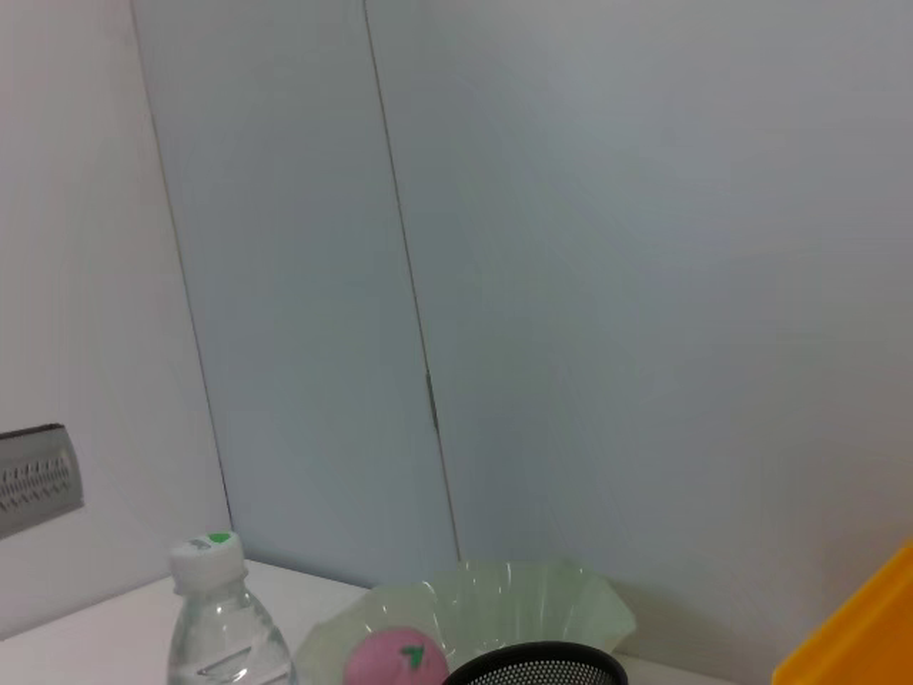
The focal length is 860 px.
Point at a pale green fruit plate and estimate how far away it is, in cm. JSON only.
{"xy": [482, 607], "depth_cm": 64.5}
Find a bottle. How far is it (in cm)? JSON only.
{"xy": [226, 641], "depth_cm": 39.5}
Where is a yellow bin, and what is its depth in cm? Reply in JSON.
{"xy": [863, 645], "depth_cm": 35.4}
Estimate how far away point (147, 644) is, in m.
0.773
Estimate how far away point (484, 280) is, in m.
0.627
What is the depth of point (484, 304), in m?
0.631
